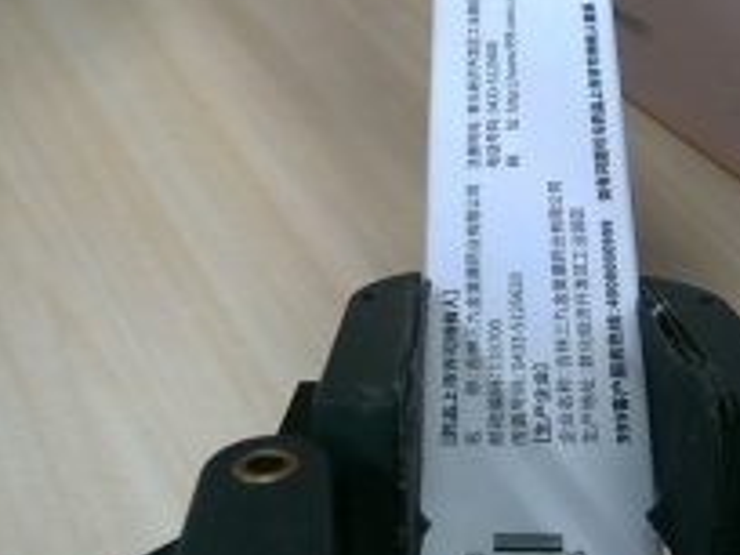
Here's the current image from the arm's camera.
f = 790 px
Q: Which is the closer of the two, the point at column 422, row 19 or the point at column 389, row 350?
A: The point at column 389, row 350
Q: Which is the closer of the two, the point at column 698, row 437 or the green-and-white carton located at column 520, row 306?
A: The point at column 698, row 437
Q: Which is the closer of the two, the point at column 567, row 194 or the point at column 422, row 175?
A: The point at column 567, row 194
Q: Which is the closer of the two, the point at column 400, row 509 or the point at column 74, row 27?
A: The point at column 400, row 509
